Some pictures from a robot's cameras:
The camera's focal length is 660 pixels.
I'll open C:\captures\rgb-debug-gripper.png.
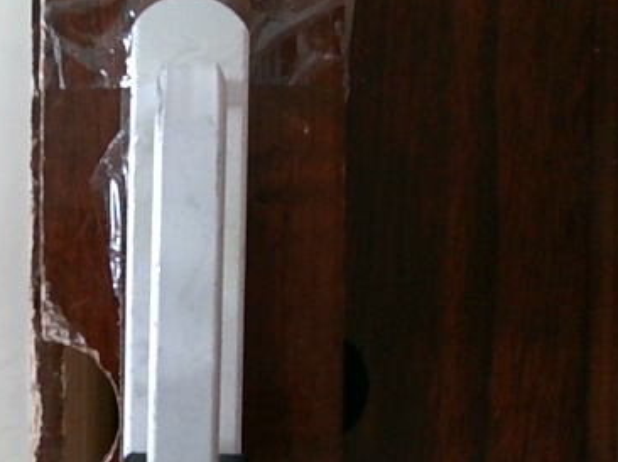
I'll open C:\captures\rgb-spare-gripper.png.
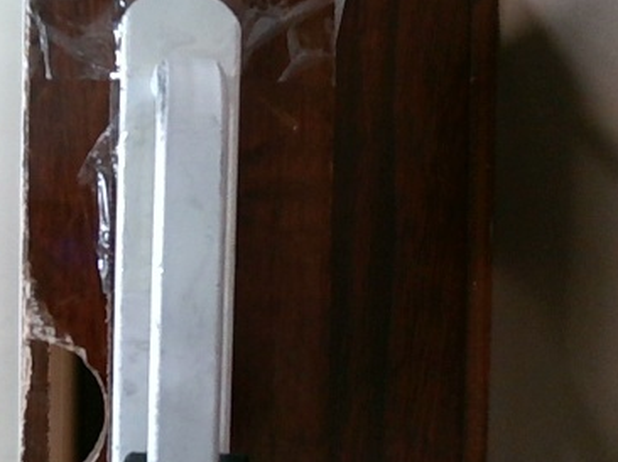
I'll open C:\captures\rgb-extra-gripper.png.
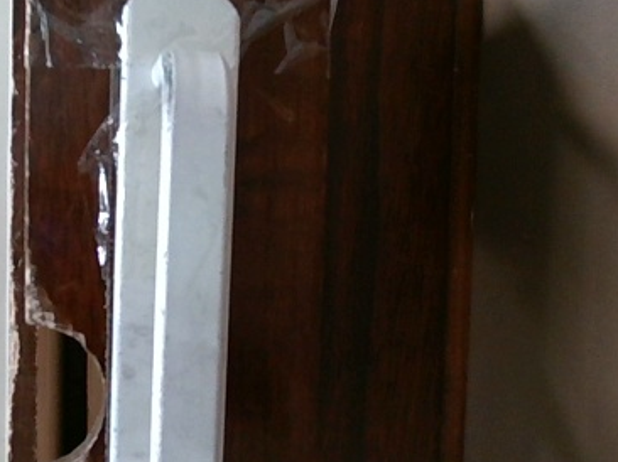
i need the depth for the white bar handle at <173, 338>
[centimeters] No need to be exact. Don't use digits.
Fourteen centimetres
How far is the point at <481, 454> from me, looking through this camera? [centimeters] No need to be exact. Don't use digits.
Thirty-two centimetres
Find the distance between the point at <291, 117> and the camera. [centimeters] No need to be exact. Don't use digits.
Seventeen centimetres
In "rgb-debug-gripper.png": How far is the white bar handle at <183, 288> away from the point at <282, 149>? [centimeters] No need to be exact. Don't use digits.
Six centimetres
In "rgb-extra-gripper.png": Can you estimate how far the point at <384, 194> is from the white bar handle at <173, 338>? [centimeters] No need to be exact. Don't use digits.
Nineteen centimetres
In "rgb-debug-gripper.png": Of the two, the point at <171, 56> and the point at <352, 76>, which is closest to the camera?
The point at <171, 56>
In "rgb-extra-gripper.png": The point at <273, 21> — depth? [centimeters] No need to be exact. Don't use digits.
Seventeen centimetres
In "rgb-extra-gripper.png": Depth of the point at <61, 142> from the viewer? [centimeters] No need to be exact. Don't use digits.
Seventeen centimetres
